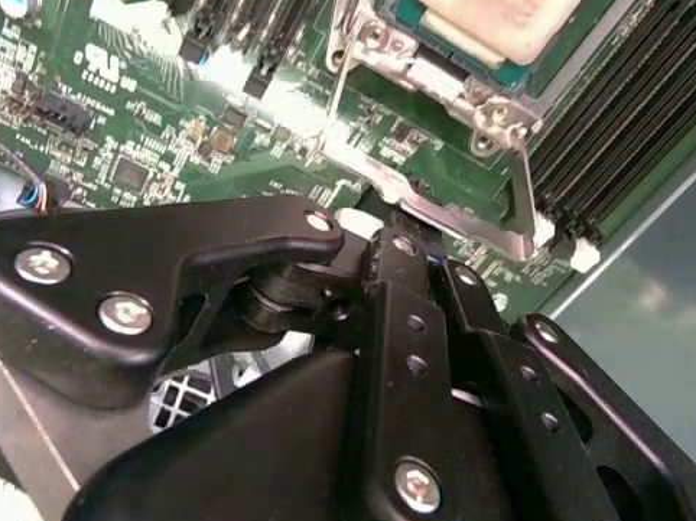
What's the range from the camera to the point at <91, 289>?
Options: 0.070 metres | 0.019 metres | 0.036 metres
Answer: 0.070 metres
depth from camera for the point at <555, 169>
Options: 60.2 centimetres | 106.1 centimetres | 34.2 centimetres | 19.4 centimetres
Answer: 19.4 centimetres
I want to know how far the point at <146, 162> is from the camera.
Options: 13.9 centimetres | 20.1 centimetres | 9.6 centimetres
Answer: 20.1 centimetres
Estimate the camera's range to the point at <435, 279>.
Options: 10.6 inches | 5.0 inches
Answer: 5.0 inches
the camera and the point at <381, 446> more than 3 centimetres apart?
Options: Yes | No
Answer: Yes
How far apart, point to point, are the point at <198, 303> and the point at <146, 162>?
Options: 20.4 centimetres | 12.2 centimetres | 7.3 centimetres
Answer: 12.2 centimetres
